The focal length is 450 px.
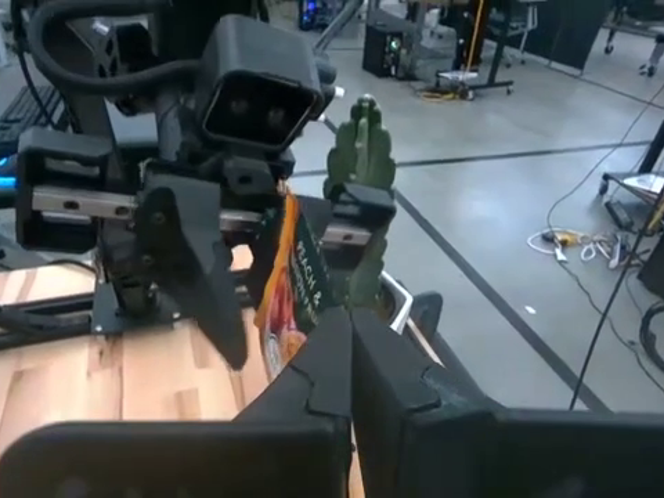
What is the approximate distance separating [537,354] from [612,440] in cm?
198.2

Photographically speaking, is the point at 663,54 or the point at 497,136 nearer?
the point at 497,136

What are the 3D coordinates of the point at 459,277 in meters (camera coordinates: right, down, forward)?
(0.610, 0.137, 2.193)

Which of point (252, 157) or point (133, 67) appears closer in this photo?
point (252, 157)

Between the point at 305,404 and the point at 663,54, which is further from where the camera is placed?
the point at 663,54

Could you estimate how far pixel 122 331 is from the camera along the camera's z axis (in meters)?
0.620

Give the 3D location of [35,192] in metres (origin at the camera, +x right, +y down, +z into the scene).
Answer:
(-0.120, -0.023, 0.173)

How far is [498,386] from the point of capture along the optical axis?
5.458 feet

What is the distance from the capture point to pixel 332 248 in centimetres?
26.7

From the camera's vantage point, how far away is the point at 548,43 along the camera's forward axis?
17.426 ft

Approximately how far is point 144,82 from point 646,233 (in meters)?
2.854

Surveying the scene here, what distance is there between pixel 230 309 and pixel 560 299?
7.325 ft

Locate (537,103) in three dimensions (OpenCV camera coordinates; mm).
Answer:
(2034, -1451, 4575)

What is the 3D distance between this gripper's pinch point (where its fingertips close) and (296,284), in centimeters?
4.2

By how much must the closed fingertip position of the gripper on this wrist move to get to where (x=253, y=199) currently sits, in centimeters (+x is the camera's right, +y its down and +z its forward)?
(-4.3, -4.4, 11.5)

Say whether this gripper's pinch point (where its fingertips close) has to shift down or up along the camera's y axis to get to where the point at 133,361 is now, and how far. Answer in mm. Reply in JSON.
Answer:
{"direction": "down", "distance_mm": 134}

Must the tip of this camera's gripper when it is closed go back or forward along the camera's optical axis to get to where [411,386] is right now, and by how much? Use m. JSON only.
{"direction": "back", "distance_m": 0.041}

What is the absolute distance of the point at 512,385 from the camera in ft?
5.477

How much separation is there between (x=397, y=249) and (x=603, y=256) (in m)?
1.089

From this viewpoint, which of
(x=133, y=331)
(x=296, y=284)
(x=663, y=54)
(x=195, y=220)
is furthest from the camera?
(x=663, y=54)

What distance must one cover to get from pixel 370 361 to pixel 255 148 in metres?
0.165

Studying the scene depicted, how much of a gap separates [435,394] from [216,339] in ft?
0.416

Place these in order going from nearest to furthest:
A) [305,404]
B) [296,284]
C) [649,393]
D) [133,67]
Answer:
[305,404] < [296,284] < [133,67] < [649,393]

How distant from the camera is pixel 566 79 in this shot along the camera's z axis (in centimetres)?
543.5

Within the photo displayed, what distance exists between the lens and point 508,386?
1668 mm

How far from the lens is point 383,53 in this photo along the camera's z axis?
16.132 ft

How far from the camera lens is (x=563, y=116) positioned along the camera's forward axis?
14.088ft
